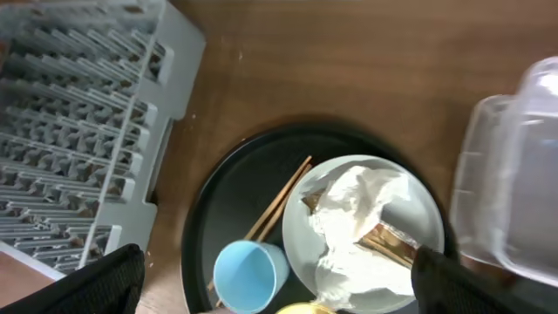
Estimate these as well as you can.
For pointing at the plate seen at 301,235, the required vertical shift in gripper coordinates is down.
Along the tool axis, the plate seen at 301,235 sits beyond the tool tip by 23.0 cm.
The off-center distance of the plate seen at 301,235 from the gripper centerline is 3.2 cm right.
